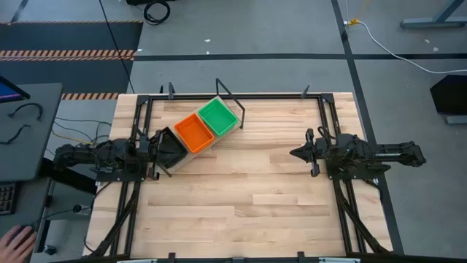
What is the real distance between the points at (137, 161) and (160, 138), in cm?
11.6
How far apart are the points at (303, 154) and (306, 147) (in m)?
0.028
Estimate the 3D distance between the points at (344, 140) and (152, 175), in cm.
66.4
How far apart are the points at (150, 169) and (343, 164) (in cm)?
72.9
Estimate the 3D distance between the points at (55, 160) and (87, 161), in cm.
11.8
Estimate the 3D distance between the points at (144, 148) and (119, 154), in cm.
8.4
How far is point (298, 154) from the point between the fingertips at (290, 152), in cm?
3.4
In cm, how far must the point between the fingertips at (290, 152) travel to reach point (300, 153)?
3.9
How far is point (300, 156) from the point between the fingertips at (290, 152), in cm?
4.2
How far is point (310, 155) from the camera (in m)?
0.867
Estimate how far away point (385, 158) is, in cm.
90.1
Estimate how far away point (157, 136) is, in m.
0.857
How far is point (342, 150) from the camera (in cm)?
81.0
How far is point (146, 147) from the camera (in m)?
0.787
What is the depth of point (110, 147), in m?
0.780
